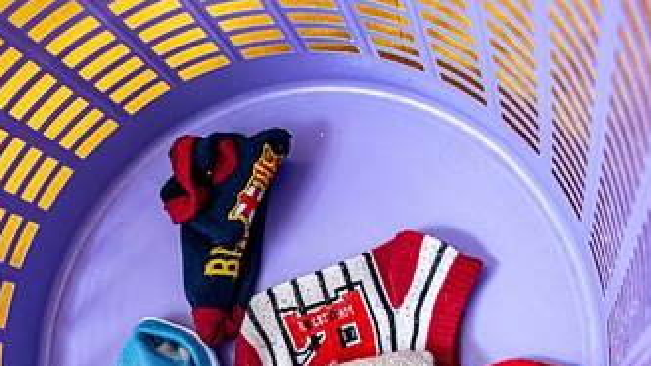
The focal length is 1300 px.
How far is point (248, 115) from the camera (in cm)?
75.7
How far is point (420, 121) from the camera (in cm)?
71.5
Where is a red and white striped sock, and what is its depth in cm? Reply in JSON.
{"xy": [357, 315], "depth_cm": 71.0}
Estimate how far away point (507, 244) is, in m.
0.691
